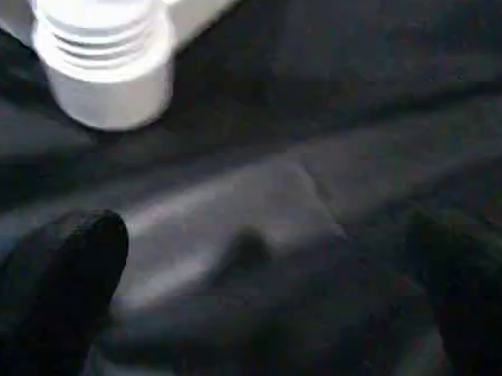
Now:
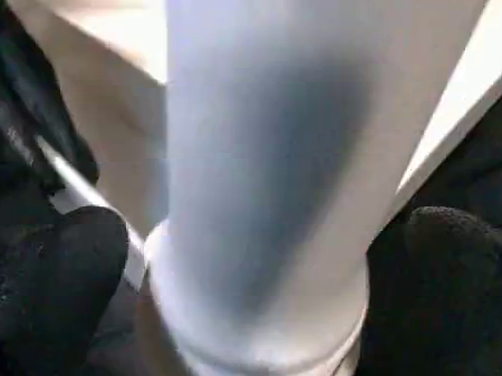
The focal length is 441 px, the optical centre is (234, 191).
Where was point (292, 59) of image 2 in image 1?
out of view
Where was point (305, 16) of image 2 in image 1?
out of view
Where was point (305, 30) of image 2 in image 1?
out of view
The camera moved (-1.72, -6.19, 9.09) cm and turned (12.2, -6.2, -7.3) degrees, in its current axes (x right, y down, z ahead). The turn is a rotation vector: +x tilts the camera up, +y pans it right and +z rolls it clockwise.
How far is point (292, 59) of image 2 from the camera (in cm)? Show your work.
In image 1: out of view, so can't triangulate
Estimated depth ≈ 5.4 cm
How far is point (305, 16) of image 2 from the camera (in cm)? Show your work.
In image 1: out of view, so can't triangulate
Estimated depth ≈ 5.0 cm
